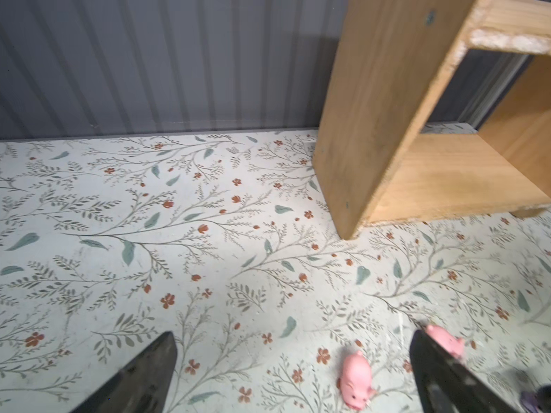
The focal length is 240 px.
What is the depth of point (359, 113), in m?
0.299
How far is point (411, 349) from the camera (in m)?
0.094
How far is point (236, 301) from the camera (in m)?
0.301
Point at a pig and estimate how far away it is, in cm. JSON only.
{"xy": [356, 379], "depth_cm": 24.6}
